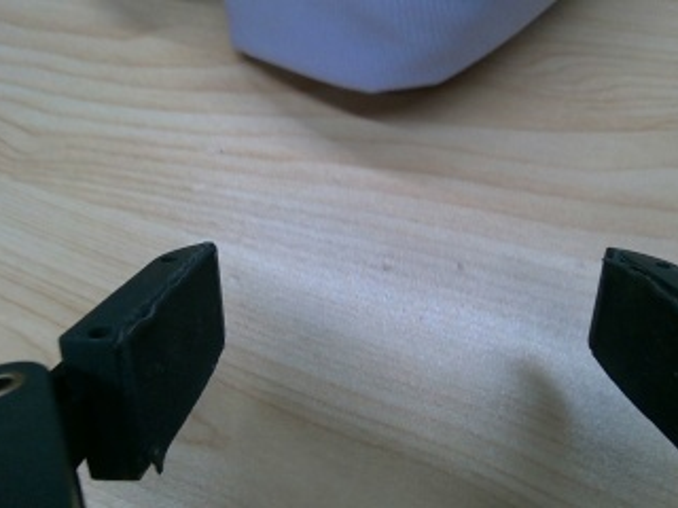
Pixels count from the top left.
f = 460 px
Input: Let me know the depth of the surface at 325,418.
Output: 10.9 cm
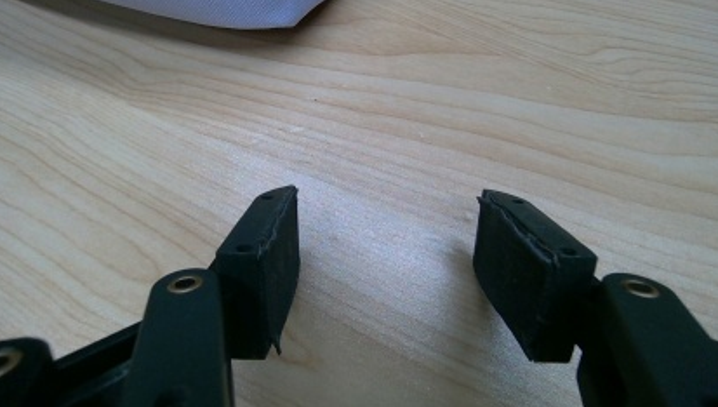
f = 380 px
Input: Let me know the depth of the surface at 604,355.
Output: 6.3 cm
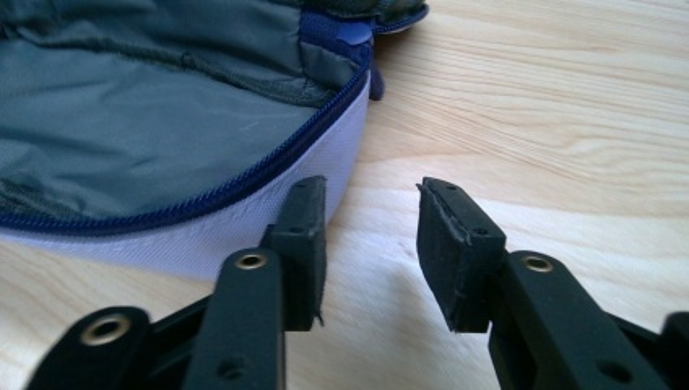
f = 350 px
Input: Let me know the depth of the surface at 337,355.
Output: 10.8 cm
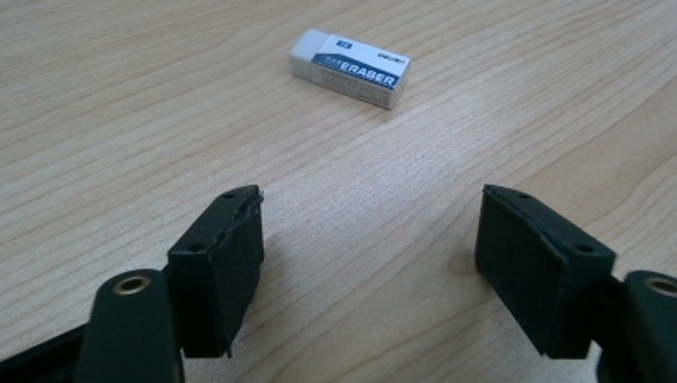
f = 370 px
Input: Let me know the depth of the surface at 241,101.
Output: 13.8 cm
